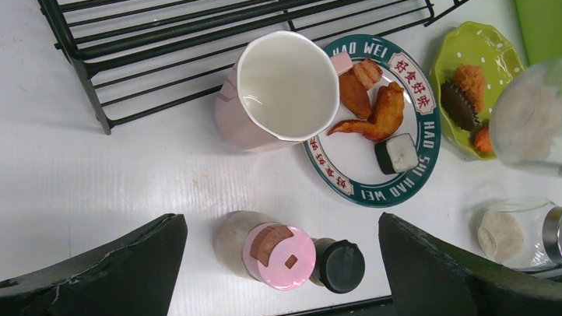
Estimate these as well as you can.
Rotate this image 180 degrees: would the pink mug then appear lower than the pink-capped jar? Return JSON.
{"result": "yes"}
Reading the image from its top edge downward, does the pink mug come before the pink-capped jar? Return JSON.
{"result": "yes"}
